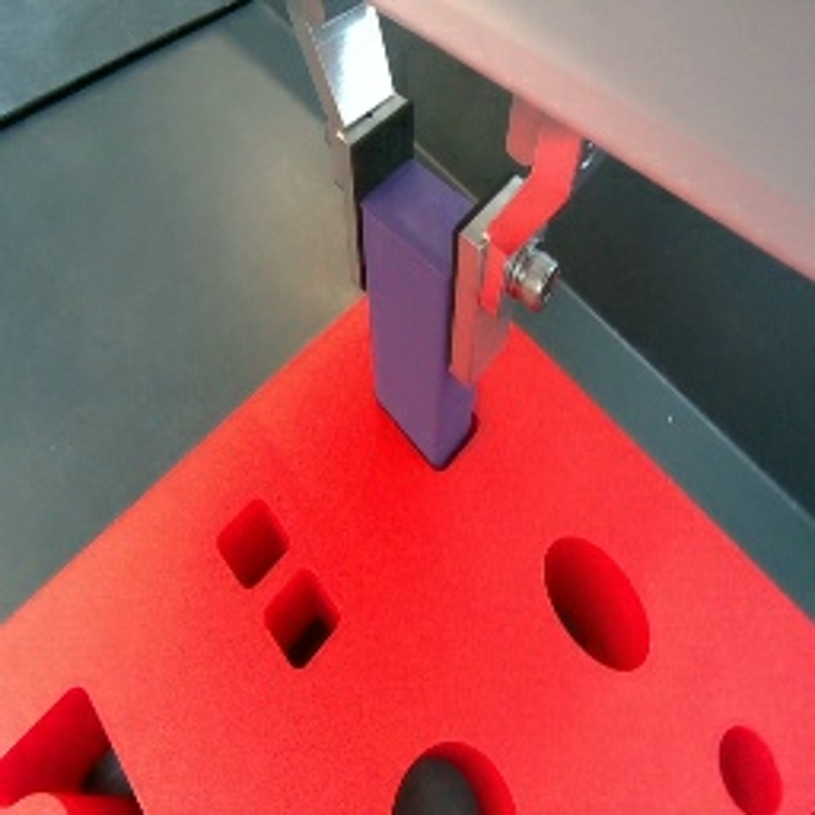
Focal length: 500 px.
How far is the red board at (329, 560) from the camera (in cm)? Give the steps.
Actual size ~ 21.8 cm
Opposite edges: (77, 560), (743, 560)
Size in pixels = 743 - 77 = 666 px
Depth = focal length * actual size / size in pixels = 500 * 21.8 / 666 = 16.4 cm
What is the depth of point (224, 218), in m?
0.28
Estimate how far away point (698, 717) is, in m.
0.15
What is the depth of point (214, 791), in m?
0.13
